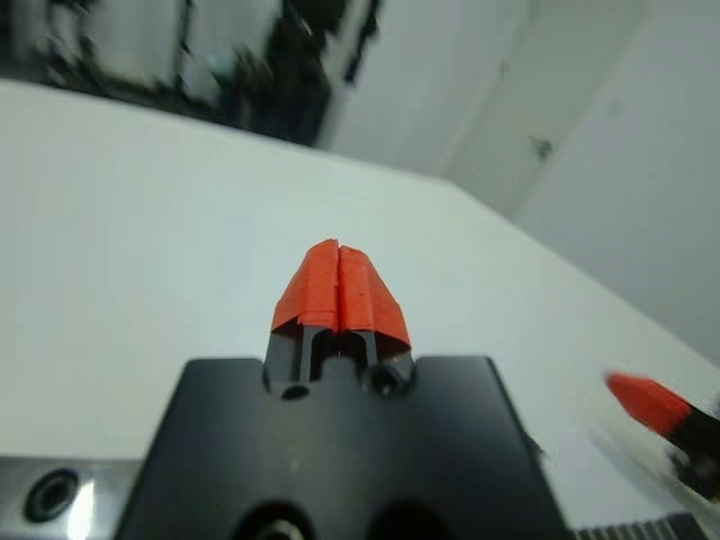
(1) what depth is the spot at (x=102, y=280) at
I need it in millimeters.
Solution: 220 millimeters
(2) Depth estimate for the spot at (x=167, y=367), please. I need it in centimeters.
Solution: 18.9 centimeters
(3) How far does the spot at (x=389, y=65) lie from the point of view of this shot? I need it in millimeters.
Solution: 2236 millimeters
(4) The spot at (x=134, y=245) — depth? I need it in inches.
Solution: 10.2 inches
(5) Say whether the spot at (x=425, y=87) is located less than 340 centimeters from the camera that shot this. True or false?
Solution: true
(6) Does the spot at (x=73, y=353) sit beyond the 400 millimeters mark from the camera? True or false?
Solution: false
